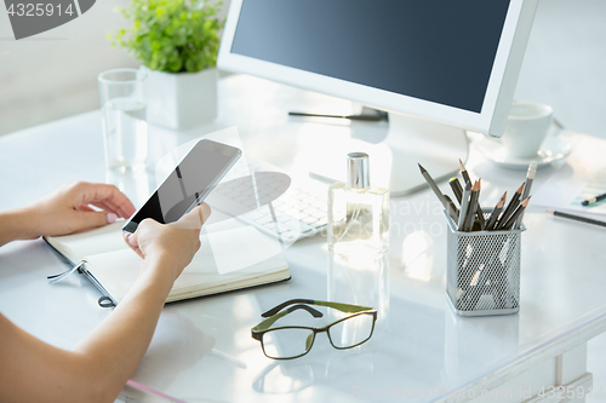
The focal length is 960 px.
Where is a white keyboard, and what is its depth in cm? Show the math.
Position in the image: (286, 206)
Edge pixels: (211, 194), (326, 214)
Apparent size = sqrt((326 - 211)^2 + (214 - 194)^2) = 117 px
Physical size ≈ 14.7 cm
Distance from the camera = focal length * physical size / apparent size = 960 * 14.7 / 117 = 120.6 cm
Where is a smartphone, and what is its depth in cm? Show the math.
Position in the image: (187, 183)
Edge pixels: (126, 231), (234, 147)
Apparent size = sqrt((234 - 126)^2 + (231 - 147)^2) = 137 px
Physical size ≈ 16.0 cm
Distance from the camera = focal length * physical size / apparent size = 960 * 16.0 / 137 = 112.1 cm
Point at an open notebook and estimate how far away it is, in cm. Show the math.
Position in the image: (198, 277)
Edge pixels: (45, 239), (287, 265)
Apparent size = sqrt((287 - 45)^2 + (265 - 239)^2) = 243 px
Physical size ≈ 27.5 cm
Distance from the camera = focal length * physical size / apparent size = 960 * 27.5 / 243 = 108.6 cm
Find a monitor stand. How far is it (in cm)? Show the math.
Position in the image: (402, 155)
Edge pixels: (312, 168), (468, 145)
Apparent size = sqrt((468 - 312)^2 + (168 - 145)^2) = 158 px
Physical size ≈ 22.6 cm
Distance from the camera = focal length * physical size / apparent size = 960 * 22.6 / 158 = 137.3 cm
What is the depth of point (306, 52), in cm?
127.8
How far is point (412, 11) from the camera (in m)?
1.154
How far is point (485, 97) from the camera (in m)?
1.093
